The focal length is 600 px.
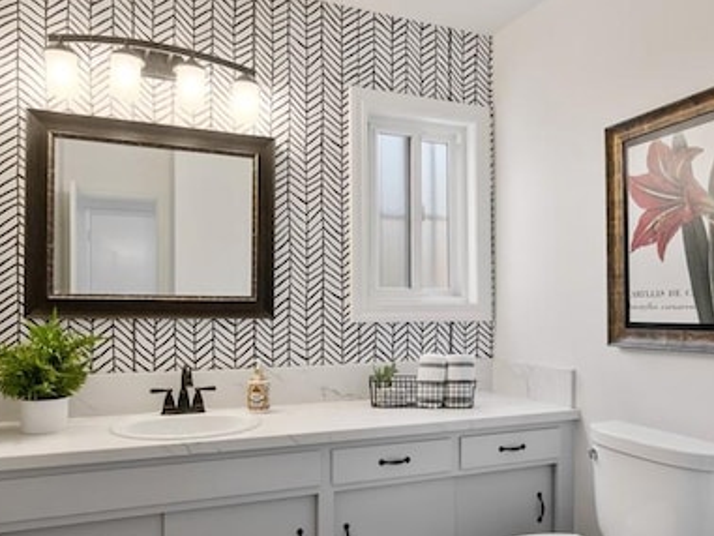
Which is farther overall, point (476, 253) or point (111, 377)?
point (476, 253)

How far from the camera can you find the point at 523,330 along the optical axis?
2650 millimetres

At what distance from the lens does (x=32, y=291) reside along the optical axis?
2123mm

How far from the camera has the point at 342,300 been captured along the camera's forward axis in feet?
8.49

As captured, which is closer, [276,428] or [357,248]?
[276,428]

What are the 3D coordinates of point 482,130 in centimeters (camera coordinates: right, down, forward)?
(59, -64, 288)

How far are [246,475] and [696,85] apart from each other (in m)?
1.85

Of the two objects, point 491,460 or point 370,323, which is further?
point 370,323

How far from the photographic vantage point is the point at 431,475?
2111 millimetres

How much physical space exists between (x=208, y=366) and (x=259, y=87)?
1.15 metres

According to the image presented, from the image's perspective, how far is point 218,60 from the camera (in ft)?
7.62

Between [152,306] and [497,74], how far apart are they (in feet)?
6.22

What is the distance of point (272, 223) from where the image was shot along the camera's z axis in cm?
247

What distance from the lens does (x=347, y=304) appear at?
2593 millimetres

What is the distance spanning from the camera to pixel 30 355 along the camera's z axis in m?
1.87

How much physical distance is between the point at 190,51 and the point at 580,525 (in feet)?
7.68

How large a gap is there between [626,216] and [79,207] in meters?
1.96

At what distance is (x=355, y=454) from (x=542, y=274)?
113 centimetres

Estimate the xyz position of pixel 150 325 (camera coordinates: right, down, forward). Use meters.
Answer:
(-0.78, 0.22, 2.28)

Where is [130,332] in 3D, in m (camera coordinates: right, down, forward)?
(-0.85, 0.24, 2.25)

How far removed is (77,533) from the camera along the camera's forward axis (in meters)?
1.69
